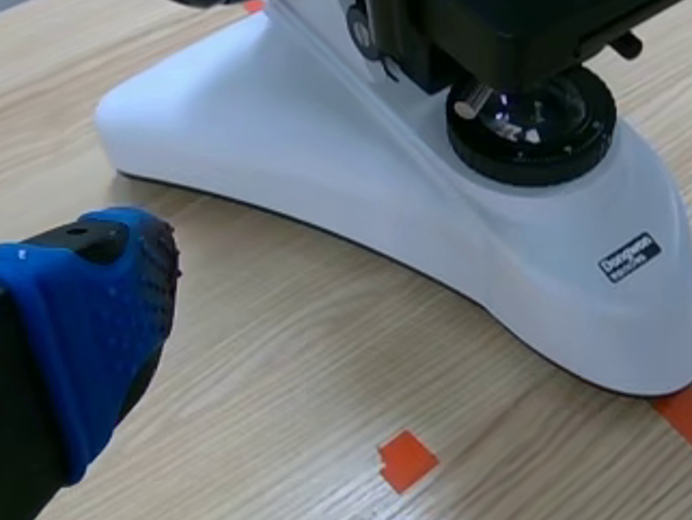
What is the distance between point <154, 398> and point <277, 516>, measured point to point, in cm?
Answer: It comes to 7.5 cm.
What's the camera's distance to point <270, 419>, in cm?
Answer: Roughly 34.2 cm.
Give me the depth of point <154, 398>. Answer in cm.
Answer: I'd estimate 35.5 cm.
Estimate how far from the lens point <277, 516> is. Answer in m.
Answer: 0.317 m.
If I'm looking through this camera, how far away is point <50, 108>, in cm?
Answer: Roughly 48.1 cm from the viewpoint.
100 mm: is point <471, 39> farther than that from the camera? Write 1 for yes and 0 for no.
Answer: 1
